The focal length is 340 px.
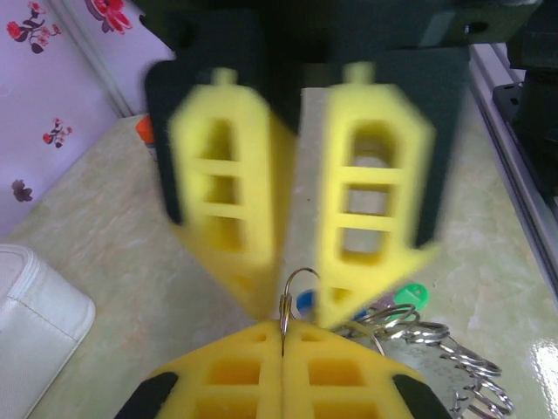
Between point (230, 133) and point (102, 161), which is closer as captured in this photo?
point (230, 133)

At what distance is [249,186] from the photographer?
8.0 centimetres

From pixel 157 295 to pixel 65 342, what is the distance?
3.57 inches

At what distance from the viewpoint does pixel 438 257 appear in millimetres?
294

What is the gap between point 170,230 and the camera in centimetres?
43.2

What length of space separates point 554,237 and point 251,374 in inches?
12.23

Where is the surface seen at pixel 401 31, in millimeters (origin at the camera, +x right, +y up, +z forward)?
(22, 32, 62)

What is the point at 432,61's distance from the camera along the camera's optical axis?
6.2cm

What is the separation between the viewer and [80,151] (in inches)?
28.43

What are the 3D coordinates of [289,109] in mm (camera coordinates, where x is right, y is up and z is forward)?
(3, 29, 100)

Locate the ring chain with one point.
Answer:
[429, 331]

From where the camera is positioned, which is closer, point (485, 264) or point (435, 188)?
point (435, 188)

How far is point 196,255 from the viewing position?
0.292 ft

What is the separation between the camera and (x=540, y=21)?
28.0 cm

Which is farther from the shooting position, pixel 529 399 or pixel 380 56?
pixel 529 399

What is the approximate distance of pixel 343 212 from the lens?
77mm

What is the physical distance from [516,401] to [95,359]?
339 mm

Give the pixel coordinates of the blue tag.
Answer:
[305,301]

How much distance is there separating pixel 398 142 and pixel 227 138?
3.9 centimetres
